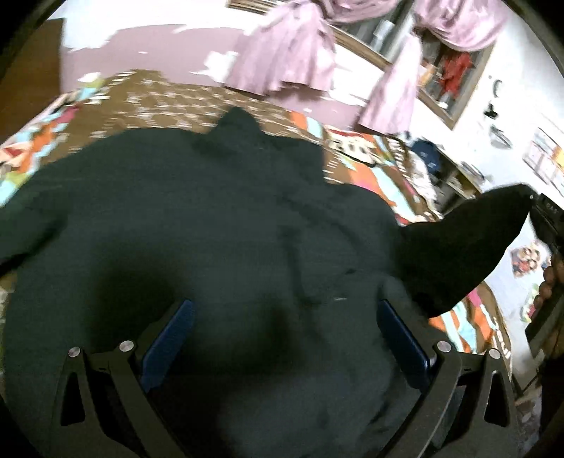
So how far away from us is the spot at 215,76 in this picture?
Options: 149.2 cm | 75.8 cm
75.8 cm
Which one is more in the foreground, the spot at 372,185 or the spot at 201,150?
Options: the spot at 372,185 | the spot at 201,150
the spot at 201,150
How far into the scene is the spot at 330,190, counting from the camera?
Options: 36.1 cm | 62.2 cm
36.1 cm
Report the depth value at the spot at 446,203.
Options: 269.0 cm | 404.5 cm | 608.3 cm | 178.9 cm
178.9 cm
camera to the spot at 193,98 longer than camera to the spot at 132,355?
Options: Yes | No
Yes
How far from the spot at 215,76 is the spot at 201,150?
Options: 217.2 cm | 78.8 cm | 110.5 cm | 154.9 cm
78.8 cm
